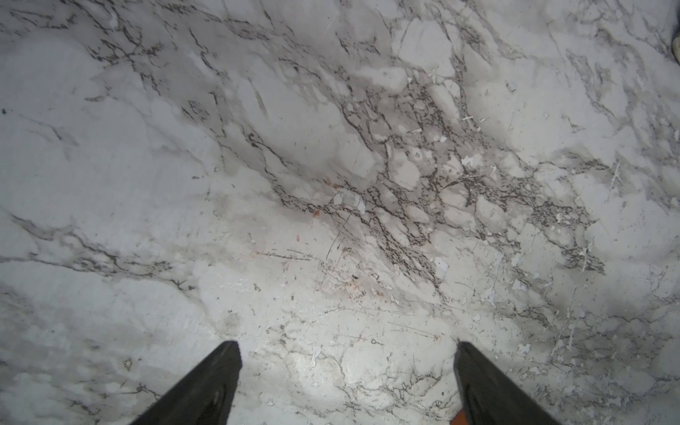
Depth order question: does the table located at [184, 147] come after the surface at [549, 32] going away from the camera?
No.

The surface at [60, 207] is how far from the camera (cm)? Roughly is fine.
14 cm.

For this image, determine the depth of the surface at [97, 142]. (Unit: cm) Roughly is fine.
14 cm.

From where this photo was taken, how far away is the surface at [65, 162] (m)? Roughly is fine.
0.14 m.

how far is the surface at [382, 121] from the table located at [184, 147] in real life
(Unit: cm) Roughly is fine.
14 cm.

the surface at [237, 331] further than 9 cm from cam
Yes.

